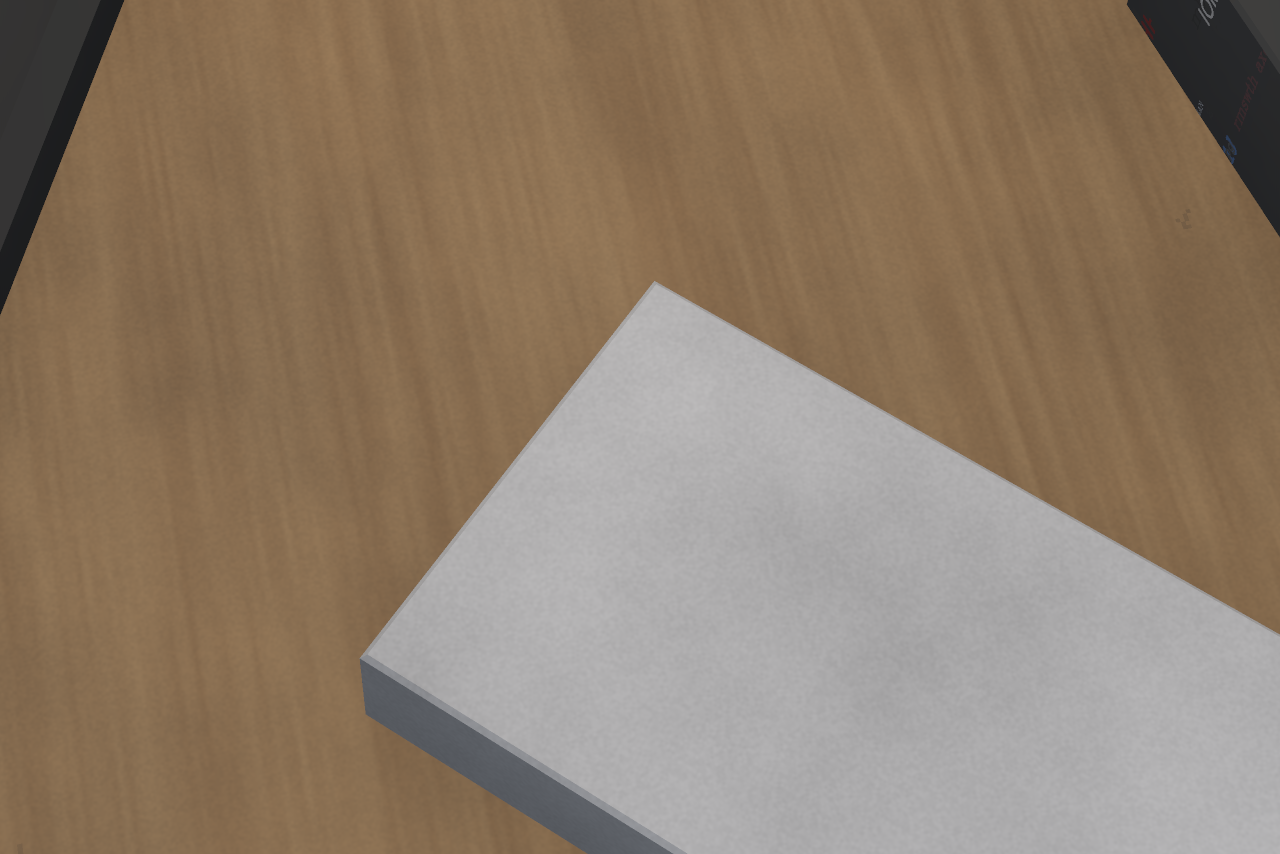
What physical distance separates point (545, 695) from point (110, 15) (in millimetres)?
150

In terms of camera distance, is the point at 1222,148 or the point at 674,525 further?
the point at 1222,148

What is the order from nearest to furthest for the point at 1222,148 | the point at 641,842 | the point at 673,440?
the point at 641,842, the point at 673,440, the point at 1222,148

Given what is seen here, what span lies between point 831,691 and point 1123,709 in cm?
4.1

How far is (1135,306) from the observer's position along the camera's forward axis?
45.2cm

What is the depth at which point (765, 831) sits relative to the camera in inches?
15.07

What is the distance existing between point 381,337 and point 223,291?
0.03 meters

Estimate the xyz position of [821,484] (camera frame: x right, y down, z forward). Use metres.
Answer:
(0.026, 0.008, 0.410)

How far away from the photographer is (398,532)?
42.7 centimetres

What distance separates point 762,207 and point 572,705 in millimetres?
105

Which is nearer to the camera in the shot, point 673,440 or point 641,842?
point 641,842

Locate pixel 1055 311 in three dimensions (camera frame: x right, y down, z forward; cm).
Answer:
(6.6, -1.8, 45.1)

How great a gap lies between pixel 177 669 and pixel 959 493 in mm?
117

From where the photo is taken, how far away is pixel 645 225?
456 mm

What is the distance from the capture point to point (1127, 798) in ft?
1.27

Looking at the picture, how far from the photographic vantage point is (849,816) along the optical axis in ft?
1.26

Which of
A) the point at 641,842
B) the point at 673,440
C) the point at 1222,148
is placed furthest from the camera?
the point at 1222,148

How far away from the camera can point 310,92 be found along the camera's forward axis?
46.7cm

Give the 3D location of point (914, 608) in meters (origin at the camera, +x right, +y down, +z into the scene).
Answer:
(0.039, 0.026, 0.401)

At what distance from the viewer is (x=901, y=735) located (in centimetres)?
39.1

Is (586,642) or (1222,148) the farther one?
(1222,148)

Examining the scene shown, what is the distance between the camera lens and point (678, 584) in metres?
0.40

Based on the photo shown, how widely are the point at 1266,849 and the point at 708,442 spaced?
97 millimetres
